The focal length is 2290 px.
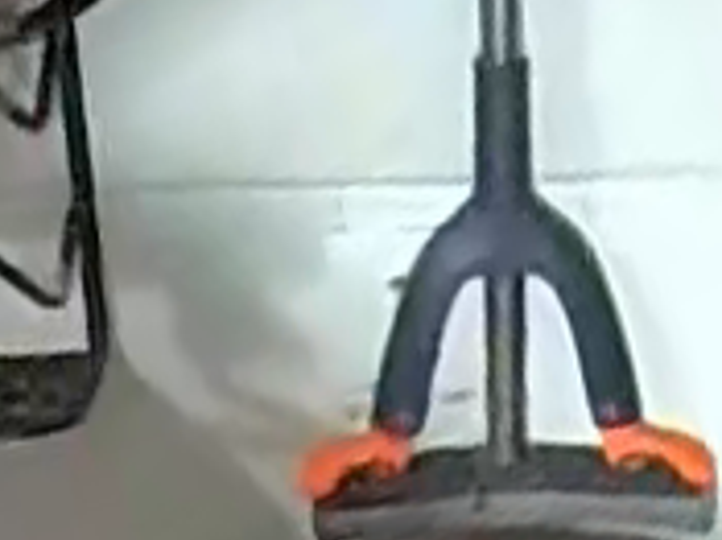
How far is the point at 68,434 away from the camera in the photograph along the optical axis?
102.9cm

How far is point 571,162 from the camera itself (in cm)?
97.1

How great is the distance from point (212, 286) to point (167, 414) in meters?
0.07

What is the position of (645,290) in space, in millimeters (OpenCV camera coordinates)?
(128, 9, 1024)

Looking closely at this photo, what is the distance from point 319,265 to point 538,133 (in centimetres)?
11.4

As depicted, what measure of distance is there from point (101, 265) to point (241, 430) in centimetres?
11.4

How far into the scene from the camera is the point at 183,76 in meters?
0.95

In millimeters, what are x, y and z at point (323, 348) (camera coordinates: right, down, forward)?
(-17, 35, 1031)

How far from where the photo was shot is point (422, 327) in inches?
39.21

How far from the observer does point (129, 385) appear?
1.03 m

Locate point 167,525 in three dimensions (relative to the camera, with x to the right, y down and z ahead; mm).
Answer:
(-88, 117, 1053)

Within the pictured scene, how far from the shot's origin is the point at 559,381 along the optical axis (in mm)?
1021

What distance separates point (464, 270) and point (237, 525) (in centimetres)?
16.7

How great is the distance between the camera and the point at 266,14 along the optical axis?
0.95 m

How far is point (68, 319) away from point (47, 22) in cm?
13.9

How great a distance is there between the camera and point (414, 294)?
1.00 metres

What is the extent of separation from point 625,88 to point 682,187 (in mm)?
60

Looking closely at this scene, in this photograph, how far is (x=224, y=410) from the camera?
104.0 cm
